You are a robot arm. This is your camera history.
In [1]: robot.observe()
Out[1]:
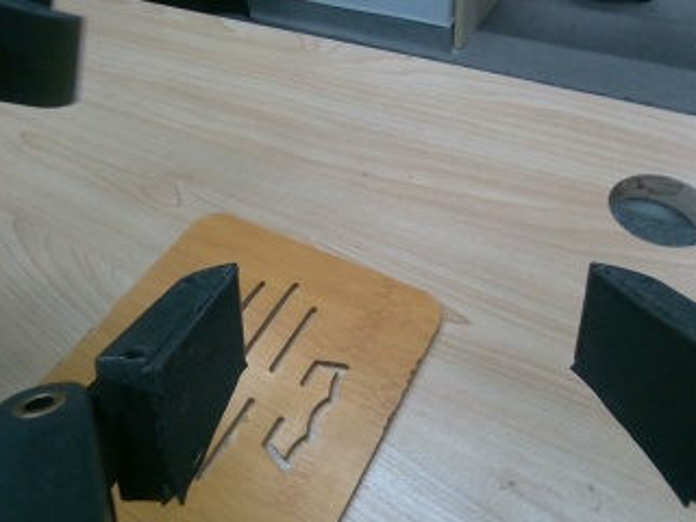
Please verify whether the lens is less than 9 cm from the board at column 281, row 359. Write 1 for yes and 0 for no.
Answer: 0
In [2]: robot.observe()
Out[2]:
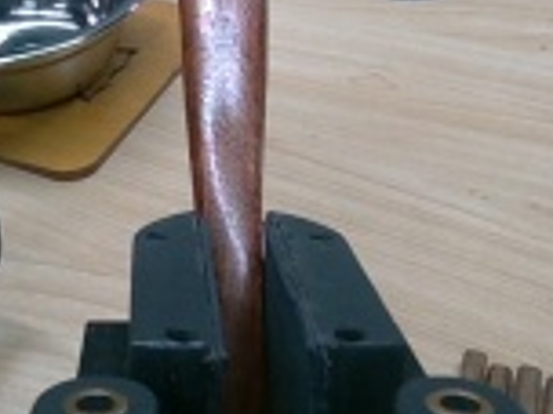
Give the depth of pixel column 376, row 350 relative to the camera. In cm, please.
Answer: ~7.5 cm
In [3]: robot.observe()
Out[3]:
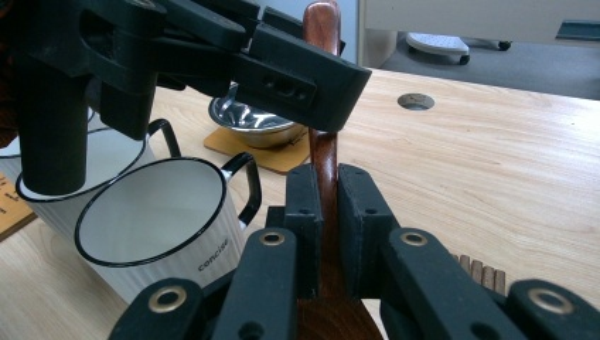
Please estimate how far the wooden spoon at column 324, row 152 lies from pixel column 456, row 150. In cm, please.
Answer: ~30.2 cm
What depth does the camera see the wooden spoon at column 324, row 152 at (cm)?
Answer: ~9.3 cm
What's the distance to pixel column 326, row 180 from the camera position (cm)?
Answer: ~9.1 cm
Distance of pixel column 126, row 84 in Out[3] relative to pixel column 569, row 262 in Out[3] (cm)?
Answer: ~30.8 cm
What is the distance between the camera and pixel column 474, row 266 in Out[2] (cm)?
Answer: ~28.9 cm
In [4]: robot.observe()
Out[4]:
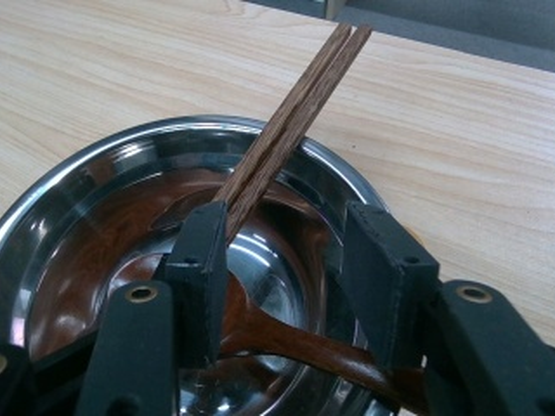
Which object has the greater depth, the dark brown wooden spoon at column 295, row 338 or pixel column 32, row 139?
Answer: pixel column 32, row 139
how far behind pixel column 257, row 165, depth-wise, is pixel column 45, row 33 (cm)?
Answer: ~16.6 cm
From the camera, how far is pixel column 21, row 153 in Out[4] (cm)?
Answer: ~20.7 cm
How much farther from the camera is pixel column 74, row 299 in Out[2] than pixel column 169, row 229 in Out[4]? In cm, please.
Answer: 12.4 cm
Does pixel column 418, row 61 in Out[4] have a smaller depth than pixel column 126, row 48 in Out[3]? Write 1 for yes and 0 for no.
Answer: 0
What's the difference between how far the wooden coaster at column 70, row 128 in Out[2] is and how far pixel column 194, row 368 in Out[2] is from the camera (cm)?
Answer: ~26.4 cm
